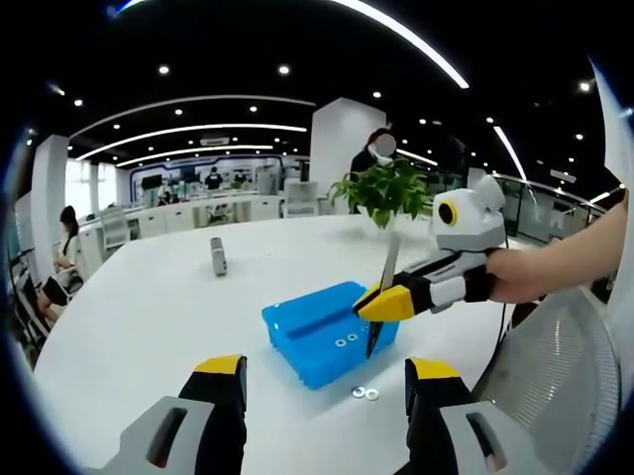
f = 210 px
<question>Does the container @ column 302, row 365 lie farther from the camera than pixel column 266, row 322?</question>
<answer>no</answer>
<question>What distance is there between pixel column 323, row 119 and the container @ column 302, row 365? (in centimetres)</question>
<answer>The distance is about 404.8 centimetres.</answer>
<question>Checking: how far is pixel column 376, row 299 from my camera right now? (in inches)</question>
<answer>I'd estimate 6.9 inches.</answer>
